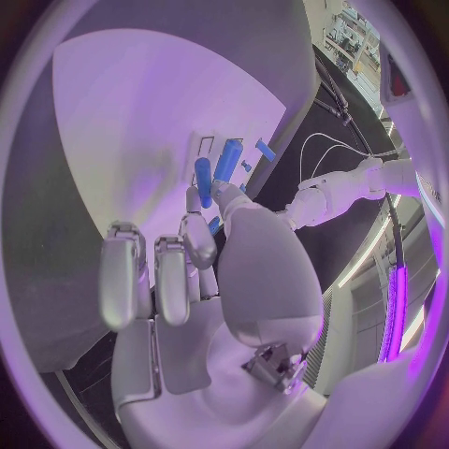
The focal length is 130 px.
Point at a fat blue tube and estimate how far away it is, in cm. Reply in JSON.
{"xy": [233, 149], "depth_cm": 14.0}
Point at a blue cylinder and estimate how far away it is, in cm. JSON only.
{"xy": [266, 150], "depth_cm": 22.2}
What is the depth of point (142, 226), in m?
0.141
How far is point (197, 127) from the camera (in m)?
0.113
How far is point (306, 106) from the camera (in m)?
0.368
